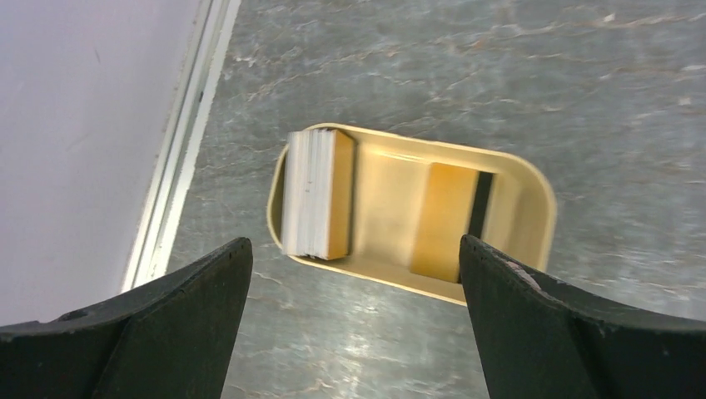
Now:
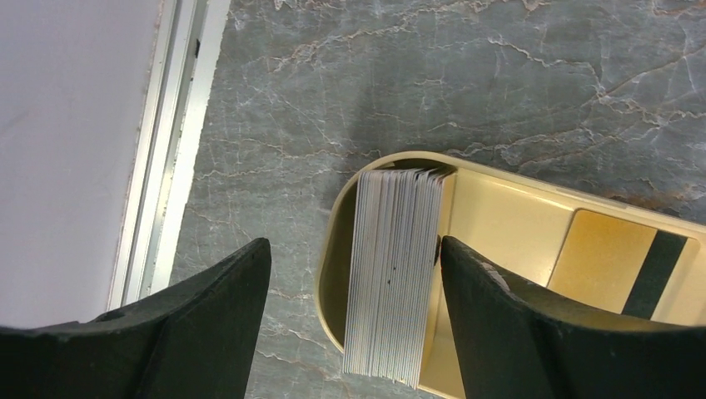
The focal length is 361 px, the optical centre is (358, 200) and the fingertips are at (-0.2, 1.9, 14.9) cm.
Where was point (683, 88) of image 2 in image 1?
[476, 90]
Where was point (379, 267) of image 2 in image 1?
[300, 182]
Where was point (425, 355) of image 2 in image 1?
[333, 242]
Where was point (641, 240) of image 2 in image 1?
[469, 178]
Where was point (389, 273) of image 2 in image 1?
[306, 185]
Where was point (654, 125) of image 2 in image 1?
[464, 111]
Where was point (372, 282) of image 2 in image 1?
[297, 191]
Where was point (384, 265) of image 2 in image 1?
[304, 181]
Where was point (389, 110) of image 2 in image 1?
[315, 117]
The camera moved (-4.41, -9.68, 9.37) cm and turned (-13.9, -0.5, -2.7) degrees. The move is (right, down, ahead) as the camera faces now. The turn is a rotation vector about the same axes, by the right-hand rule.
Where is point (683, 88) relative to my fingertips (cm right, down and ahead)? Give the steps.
Match in image 1: (476, 90)
Lens distortion: small
Without the rotation = (476, 90) rotated by (13.9, 0.5, 2.7) degrees = (501, -9)
Parallax in x = 501 - 683 = -182 px
Pixels from centre = 501 - 358 = 143 px
Depth = (focal length · move right - pixels from centre · move ahead) / parallax = (361 · (-4.41) - 143 · 9.37) / (-182) = (-1592.01 - 1339.91) / (-182) = -2931.92 / (-182) = 16.1 cm
Right of the camera ≈ 14.7 cm
Down from the camera ≈ -5.1 cm
Offset = (right, down, depth) - fingertips = (14.7, -5.1, 16.1) - (-0.2, 1.9, 14.9) = (14.9, -7.0, 1.2) cm
Between the fingers? no
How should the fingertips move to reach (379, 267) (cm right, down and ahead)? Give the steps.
Match in image 1: (300, 182)
Lens distortion: small
Without the rotation = (300, 182) rotated by (13.9, 0.5, 2.7) degrees = (304, 89)
Parallax in y = 89 - 267 = -178 px
Pixels from centre = 89 - 200 = -111 px
Depth = (focal length · move down - pixels from centre · move ahead) / parallax = (361 · (-9.68) - (-111) · 9.37) / (-178) = (-3494.48 - (-1040.07)) / (-178) = -2454.41 / (-178) = 13.8 cm
Right of the camera = (x - centre x) · depth / focal length = (379 - 358) · 13.8 / 361 = 0.8 cm
Down from the camera = (y - centre y) · depth / focal length = (267 - 200) · 13.8 / 361 = 2.6 cm
Offset = (right, down, depth) - fingertips = (0.8, 2.6, 13.8) - (-0.2, 1.9, 14.9) = (1.0, 0.7, -1.1) cm
Between the fingers? yes
